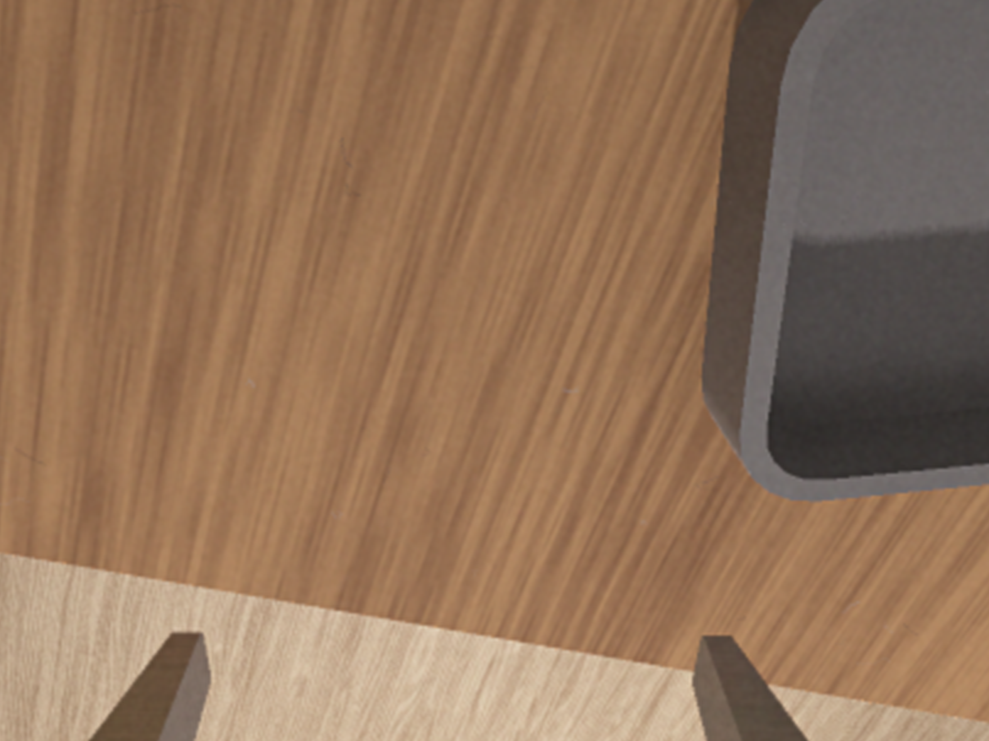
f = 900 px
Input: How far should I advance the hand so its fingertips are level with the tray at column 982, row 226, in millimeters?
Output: 109 mm
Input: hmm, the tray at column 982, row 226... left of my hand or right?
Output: Right
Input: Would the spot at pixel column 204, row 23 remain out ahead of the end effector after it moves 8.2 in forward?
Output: No
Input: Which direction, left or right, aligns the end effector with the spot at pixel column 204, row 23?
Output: Left
